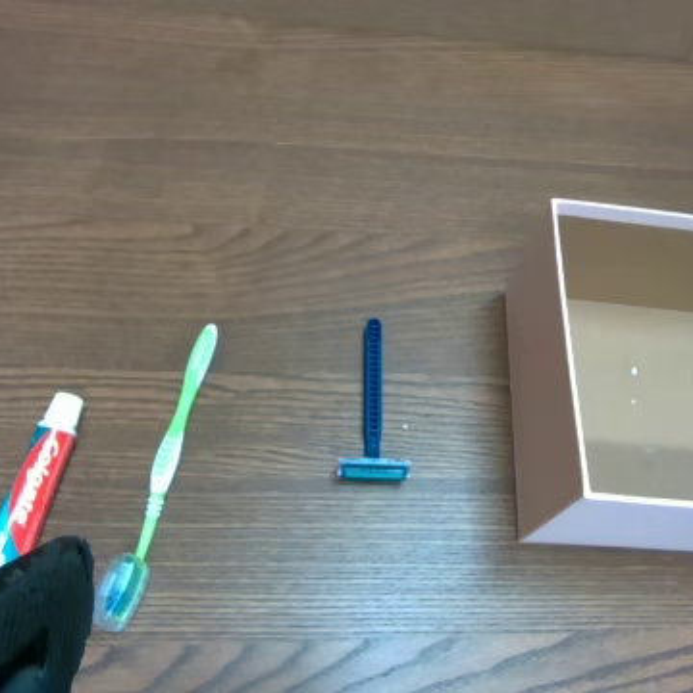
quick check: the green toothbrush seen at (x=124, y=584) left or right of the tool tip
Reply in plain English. From the hand's current position, the green toothbrush seen at (x=124, y=584) is to the left.
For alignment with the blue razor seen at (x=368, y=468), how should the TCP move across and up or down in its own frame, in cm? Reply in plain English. In the gripper frame, pointing the fingers straight at the blue razor seen at (x=368, y=468) calls for a shift of 2.1 cm left and 15.9 cm down.
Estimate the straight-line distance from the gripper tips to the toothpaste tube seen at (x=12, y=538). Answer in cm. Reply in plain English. The distance from the fingertips to the toothpaste tube seen at (x=12, y=538) is 31.6 cm.
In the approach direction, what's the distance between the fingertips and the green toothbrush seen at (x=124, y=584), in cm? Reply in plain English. Projected onto the approach axis, the distance from the fingertips to the green toothbrush seen at (x=124, y=584) comes to 16.9 cm.
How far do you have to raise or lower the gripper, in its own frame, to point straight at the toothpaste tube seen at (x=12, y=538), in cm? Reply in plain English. The gripper's vertical error to the toothpaste tube seen at (x=12, y=538), expressed in its own frame, is 16.1 cm down.
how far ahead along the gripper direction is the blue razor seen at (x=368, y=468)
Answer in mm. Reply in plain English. To be level with the blue razor seen at (x=368, y=468), the gripper must still advance 237 mm.
